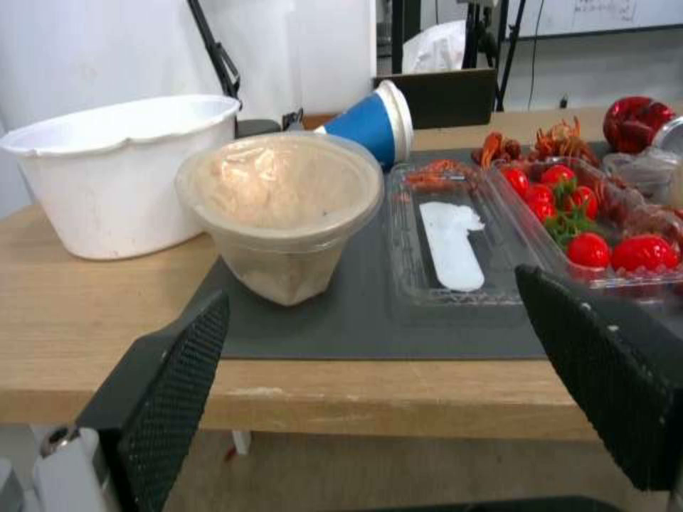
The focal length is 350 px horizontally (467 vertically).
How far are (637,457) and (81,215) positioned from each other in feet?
1.332

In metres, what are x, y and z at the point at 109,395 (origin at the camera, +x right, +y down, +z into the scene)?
(-0.049, 0.022, 0.073)

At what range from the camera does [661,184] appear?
1.004 feet

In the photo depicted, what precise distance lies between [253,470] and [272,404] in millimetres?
974

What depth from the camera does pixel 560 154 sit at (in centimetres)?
40.5

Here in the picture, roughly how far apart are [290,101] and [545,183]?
57.8cm

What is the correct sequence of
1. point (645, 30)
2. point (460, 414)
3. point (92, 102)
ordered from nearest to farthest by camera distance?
1. point (460, 414)
2. point (92, 102)
3. point (645, 30)

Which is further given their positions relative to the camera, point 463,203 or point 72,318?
point 463,203

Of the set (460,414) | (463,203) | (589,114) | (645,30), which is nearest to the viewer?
(460,414)

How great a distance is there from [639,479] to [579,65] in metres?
3.174

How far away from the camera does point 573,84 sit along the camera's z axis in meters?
2.577

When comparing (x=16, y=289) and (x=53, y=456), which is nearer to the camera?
(x=53, y=456)

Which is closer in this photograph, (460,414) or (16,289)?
(460,414)

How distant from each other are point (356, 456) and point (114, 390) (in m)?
1.084

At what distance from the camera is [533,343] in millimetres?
216

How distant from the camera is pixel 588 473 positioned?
0.978 m

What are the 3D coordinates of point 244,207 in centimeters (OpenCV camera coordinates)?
(-9.1, -3.6, 32.8)

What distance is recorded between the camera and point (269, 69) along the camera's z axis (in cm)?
76.6

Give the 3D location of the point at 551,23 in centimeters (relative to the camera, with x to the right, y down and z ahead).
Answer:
(137.2, -115.1, 224.4)

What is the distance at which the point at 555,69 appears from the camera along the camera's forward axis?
254.6cm

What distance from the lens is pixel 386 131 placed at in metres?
0.448

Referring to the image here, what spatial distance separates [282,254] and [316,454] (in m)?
0.979

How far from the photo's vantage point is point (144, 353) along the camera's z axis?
3.28 inches
